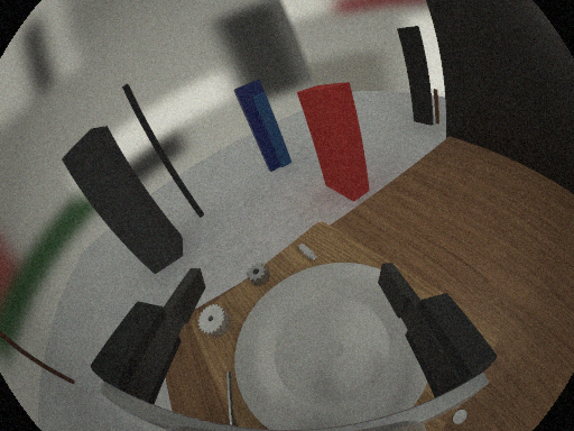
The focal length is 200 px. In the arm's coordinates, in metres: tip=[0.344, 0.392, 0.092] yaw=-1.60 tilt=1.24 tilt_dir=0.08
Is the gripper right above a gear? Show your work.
Gear: at (259, 277)
Spot straight below the gripper: (334, 345)
Offset right in the image ~ -0.106 m
Offset up in the image ~ 0.123 m
Image right, in the arm's axes = (cos(yaw), sin(yaw)) = (cos(-1.60), sin(-1.60)) = (-0.029, -1.000)
Image up, in the arm's axes = (-sin(yaw), cos(yaw)) = (1.000, -0.029)
Move = offset right * image right + offset up * image up = -0.106 * (-0.029, -1.000) + 0.123 * (1.000, -0.029) = (0.126, 0.102) m
New position = tip + move = (0.344, 0.392) + (0.126, 0.102) = (0.470, 0.494) m
Distance to move = sqrt(0.126**2 + 0.102**2) = 0.162 m
Lined up (within 0.02 m)? 0.162 >= 0.02, so no
